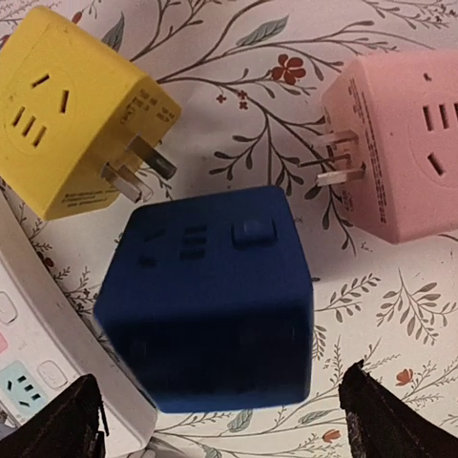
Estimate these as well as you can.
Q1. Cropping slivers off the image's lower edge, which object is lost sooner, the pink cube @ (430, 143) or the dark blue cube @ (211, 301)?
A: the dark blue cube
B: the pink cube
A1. A

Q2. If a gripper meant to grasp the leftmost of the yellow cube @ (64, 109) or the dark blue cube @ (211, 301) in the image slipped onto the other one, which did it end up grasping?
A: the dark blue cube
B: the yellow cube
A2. A

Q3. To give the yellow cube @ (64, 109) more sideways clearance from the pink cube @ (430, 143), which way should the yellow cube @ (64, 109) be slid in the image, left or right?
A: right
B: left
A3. B

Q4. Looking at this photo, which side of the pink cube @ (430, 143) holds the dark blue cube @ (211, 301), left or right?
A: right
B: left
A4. B

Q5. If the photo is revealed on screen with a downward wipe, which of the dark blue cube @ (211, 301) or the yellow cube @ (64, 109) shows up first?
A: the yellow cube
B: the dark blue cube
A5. A

